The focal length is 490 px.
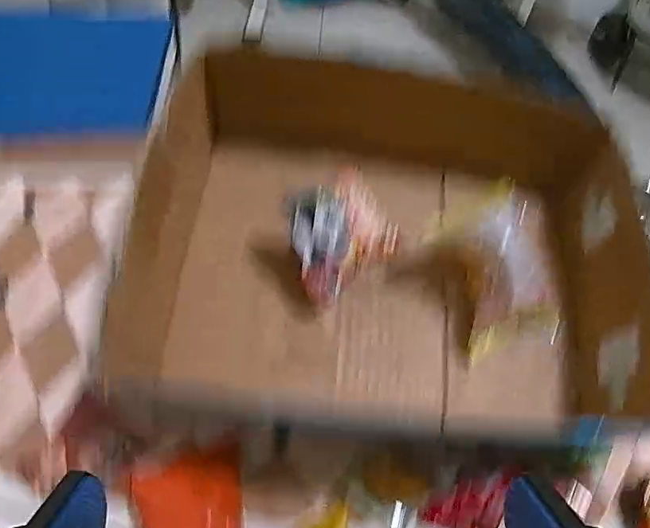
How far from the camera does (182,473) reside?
0.28 m

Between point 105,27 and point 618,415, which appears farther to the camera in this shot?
point 105,27

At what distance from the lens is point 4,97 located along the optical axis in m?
0.69

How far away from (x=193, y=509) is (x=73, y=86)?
739mm

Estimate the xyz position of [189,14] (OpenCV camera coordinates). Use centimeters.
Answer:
(-50.4, -97.8, 167.3)

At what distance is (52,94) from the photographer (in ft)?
2.34

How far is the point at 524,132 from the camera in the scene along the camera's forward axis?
36.1 centimetres

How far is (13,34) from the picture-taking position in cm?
71.0

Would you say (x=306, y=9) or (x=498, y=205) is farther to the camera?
(x=306, y=9)

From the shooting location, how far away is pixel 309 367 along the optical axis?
32.1cm

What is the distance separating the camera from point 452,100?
34.4cm

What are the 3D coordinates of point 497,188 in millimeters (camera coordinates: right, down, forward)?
(151, -69, 412)

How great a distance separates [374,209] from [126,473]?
26.7 centimetres

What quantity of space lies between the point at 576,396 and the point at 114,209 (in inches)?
15.56

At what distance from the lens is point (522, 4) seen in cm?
155.7

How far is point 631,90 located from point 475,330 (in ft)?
6.88

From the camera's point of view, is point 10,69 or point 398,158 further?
point 10,69

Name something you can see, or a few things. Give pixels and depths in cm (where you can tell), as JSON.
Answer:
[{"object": "clear yellow-edged packet", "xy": [507, 260]}, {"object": "panda snack bag", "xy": [331, 236], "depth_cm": 32.6}, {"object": "blue-cushioned chair", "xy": [52, 84], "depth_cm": 71.7}, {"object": "cardboard box", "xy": [172, 267], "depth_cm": 31.8}, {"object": "orange bag", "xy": [188, 522], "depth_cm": 25.7}]
